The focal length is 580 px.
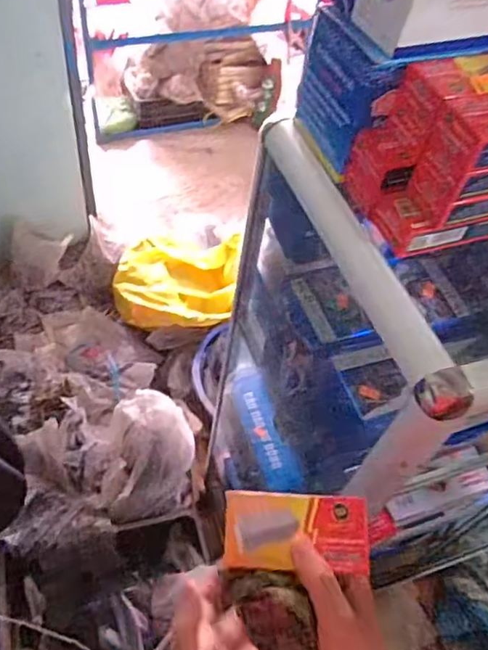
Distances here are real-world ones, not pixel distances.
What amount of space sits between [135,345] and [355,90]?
132.7 cm

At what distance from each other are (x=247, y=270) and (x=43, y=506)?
31.41 inches

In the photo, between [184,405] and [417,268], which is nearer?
[417,268]

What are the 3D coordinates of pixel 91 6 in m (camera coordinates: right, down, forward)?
(-0.657, -1.376, 2.398)

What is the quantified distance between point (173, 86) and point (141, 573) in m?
2.09

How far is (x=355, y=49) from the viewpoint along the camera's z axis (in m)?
0.52

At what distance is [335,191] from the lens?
57.9 cm

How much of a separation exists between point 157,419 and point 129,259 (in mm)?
629

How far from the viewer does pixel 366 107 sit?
52.6 cm

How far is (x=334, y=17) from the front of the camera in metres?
0.54

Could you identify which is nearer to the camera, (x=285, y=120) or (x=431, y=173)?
(x=431, y=173)

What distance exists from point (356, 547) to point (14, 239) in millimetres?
1620

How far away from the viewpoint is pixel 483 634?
4.853ft

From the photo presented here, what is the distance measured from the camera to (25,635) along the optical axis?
1.21 metres

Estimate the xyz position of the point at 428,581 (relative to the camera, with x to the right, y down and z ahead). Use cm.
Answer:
(47.1, 65.7, 153.4)

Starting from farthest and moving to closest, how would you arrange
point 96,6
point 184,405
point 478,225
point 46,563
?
point 96,6 > point 184,405 > point 46,563 > point 478,225

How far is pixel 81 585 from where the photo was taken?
4.186ft

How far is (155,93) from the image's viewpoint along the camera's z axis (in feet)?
8.48

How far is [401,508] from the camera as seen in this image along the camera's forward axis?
3.667 feet

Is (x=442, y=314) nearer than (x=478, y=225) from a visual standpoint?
No

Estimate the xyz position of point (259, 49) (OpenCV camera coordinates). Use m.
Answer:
(0.071, -1.294, 2.649)

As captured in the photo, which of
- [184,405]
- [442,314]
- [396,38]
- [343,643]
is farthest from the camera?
[184,405]

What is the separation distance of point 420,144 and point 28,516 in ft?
3.77
